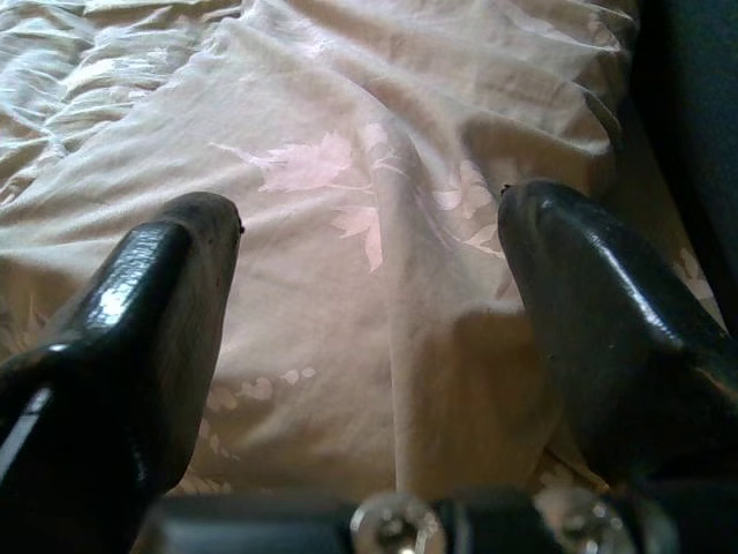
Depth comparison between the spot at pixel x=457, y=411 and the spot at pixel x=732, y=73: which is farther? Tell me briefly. The spot at pixel x=732, y=73.
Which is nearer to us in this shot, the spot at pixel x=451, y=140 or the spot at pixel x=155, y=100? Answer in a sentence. That's the spot at pixel x=451, y=140.
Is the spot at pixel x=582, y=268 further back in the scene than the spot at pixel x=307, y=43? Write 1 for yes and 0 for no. 0
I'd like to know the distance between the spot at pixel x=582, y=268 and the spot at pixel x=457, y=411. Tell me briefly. Approximately 12.8 centimetres.
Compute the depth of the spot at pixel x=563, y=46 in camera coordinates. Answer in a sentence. I'd say 31.2 centimetres.
